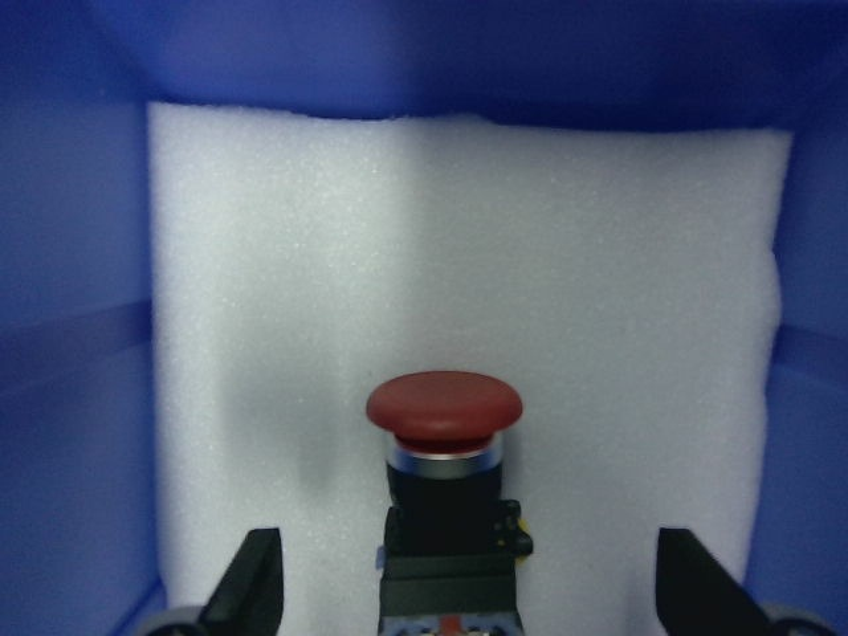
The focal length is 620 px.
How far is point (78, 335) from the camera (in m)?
0.159
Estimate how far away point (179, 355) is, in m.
0.182
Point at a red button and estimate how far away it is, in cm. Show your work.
Position in the image: (440, 411)
Opposite edges: (367, 411), (521, 411)
Span in pixels = 521 - 367 = 154 px
Real span ≈ 4.2 cm
Depth = focal length × real span / span in pixels = 620 × 4.2 / 154 = 16.9 cm
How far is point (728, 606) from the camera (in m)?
0.111
